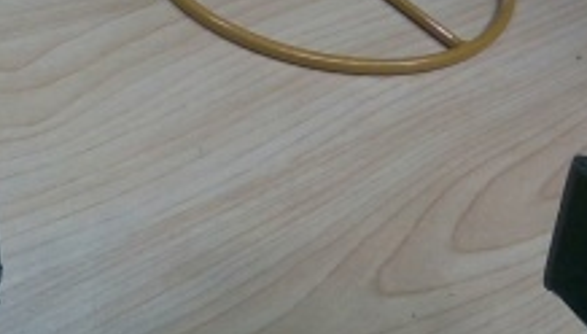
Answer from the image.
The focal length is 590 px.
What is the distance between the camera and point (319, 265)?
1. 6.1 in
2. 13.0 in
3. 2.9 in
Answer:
1.
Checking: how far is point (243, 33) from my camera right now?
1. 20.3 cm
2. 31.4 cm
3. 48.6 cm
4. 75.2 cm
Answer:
1.
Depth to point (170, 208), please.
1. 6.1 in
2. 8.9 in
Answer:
1.
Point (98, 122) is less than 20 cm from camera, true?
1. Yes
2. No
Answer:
1.
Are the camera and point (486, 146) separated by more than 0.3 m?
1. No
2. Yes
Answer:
1.
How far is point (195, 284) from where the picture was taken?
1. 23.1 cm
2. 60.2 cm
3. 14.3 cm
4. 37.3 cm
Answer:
3.
